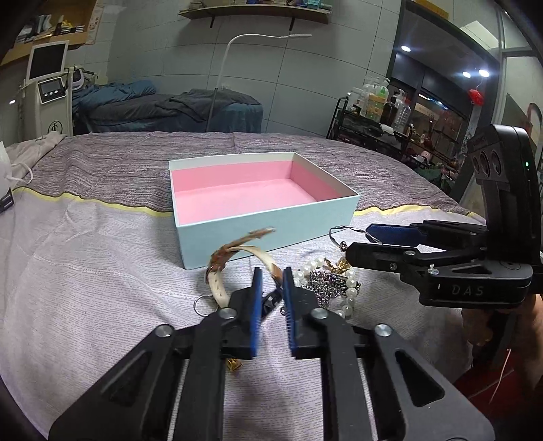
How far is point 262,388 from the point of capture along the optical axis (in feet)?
0.328

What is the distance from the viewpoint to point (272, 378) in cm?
10.7

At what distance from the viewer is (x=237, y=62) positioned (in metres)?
1.259

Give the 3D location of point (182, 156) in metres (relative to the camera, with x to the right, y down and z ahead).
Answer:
(-0.177, -0.125, 0.377)

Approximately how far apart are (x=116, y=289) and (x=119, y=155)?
34.3 centimetres

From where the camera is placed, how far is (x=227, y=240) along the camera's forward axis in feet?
0.563

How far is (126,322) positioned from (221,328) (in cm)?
9.8

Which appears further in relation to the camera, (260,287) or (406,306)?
(406,306)

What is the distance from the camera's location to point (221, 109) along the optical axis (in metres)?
0.889

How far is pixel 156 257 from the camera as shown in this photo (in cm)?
16.8

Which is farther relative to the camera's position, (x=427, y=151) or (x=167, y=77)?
(x=427, y=151)

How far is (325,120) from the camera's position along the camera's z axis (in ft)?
4.386

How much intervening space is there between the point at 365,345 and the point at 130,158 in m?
0.443

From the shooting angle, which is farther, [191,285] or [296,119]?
[296,119]

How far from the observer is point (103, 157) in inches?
12.43

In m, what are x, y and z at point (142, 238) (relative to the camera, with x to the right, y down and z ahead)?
(-0.132, 0.020, 0.184)

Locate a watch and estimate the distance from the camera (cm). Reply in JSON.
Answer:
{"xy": [217, 270], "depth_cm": 14.8}

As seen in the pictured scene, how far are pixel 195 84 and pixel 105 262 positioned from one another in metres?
1.821
